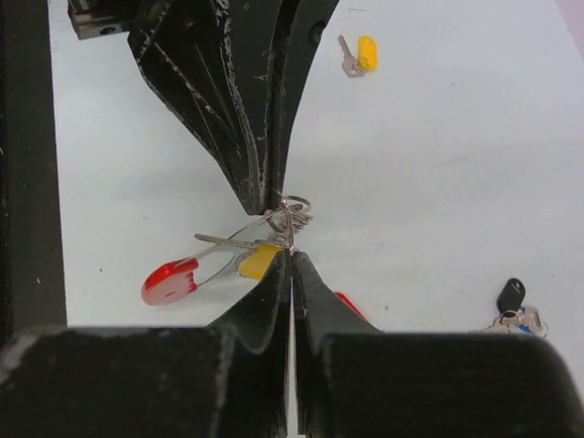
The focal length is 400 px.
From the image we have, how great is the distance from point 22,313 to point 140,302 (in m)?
0.076

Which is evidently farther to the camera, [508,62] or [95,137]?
[508,62]

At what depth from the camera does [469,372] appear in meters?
0.032

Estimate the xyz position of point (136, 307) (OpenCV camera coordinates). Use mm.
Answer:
(-112, 64, 285)

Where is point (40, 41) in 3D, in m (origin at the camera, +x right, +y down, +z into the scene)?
(-0.209, -0.147, 0.324)

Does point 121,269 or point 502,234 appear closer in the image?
point 121,269

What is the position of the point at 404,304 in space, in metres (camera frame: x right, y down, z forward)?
(0.103, 0.077, 0.357)

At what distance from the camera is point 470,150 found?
1.457 feet

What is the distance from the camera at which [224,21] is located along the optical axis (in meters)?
0.105

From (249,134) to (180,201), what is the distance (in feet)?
0.630

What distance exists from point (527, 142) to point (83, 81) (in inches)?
19.26

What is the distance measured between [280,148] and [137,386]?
5.16 inches

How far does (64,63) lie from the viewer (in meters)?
0.321

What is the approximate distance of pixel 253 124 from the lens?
0.140 metres

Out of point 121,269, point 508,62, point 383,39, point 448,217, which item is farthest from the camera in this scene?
point 508,62

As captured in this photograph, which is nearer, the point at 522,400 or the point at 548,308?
the point at 522,400

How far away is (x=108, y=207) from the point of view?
29.9cm

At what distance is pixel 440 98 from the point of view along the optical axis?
1.490 feet

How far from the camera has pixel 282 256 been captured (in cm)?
13.7

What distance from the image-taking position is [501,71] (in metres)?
0.508

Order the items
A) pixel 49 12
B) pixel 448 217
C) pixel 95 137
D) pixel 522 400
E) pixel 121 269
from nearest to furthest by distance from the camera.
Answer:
1. pixel 522 400
2. pixel 121 269
3. pixel 95 137
4. pixel 49 12
5. pixel 448 217

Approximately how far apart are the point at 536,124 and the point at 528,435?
570 mm

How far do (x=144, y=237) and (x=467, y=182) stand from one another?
334mm
